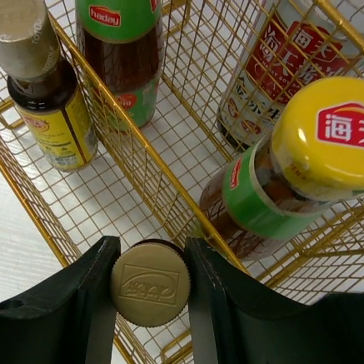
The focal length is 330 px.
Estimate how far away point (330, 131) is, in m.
0.081
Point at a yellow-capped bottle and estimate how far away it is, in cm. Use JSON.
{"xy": [305, 159], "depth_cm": 8.2}
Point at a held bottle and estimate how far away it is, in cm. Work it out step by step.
Pixel: (151, 287)
Edge pixels: (139, 241), (160, 325)
Apparent size = sqrt((160 - 139)^2 + (325 - 241)^2) = 87 px
Actual size ≈ 2.7 cm
Depth = focal length * actual size / apparent size = 330 * 2.7 / 87 = 10.2 cm
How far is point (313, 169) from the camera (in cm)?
8.2
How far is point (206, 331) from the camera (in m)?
0.091
